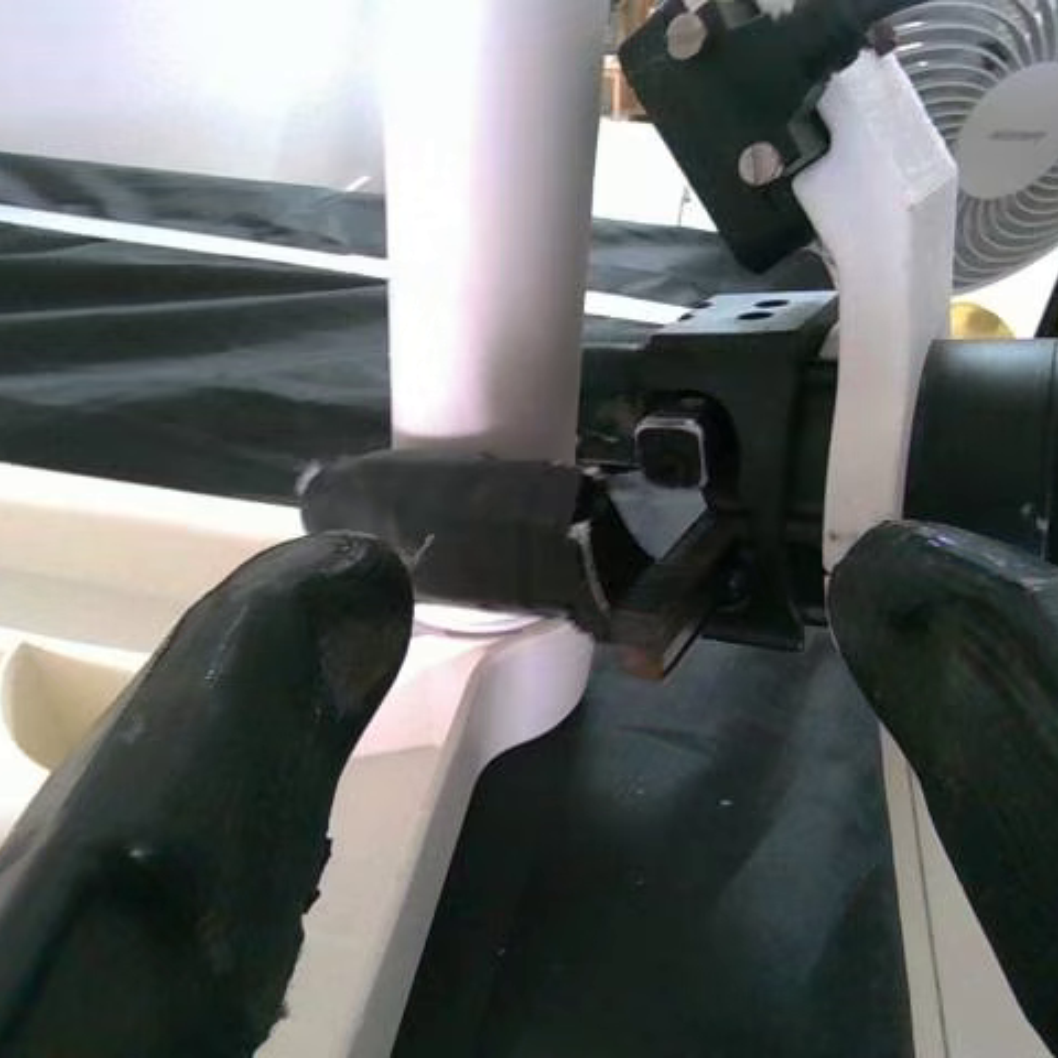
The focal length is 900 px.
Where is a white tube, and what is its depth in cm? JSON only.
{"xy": [488, 78], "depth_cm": 14.5}
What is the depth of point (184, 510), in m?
0.22
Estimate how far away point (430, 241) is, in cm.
16.0
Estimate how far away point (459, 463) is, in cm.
15.5
